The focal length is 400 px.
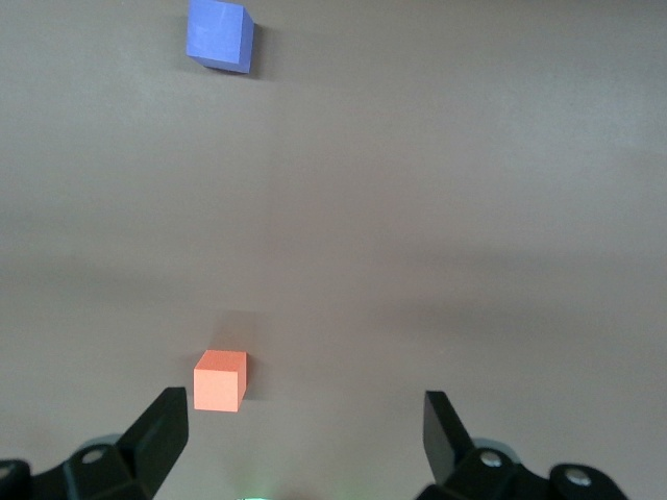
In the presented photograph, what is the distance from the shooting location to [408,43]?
0.502 m

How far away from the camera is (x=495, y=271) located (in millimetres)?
573

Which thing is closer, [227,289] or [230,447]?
[227,289]

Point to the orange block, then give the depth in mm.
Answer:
(219,380), 547 mm

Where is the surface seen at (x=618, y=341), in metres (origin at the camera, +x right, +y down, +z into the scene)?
(0.425, 0.135, 0.601)

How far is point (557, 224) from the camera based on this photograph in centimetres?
55.8

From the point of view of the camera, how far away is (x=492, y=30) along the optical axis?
49.9 cm

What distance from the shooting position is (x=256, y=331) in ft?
1.946

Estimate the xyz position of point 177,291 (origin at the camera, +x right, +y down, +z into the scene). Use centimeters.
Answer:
(-22.7, 5.7, 57.7)

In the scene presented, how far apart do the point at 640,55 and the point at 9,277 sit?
0.900m

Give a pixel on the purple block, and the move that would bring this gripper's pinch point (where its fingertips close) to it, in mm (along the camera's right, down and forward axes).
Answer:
(219, 34), offset (-119, -301, 282)

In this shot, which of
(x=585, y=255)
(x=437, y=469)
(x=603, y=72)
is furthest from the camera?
(x=585, y=255)

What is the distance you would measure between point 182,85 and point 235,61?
0.328 feet

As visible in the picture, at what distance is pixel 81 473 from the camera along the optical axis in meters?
0.099

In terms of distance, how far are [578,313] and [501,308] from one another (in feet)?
0.381

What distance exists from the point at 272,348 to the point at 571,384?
46.3cm

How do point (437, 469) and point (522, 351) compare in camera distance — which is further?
point (522, 351)

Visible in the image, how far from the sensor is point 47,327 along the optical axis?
58.9 centimetres

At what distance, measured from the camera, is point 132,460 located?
113 mm
